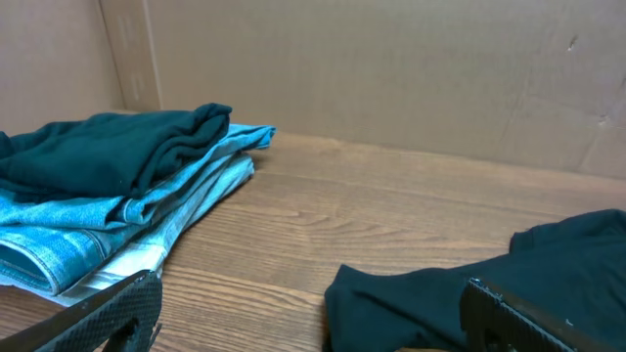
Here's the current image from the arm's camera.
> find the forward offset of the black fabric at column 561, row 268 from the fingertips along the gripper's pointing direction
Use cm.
About 18.5 centimetres.
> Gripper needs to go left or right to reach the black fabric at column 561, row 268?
Right.
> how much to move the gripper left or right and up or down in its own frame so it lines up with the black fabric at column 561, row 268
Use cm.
26.0 centimetres to the right and 16.0 centimetres down.
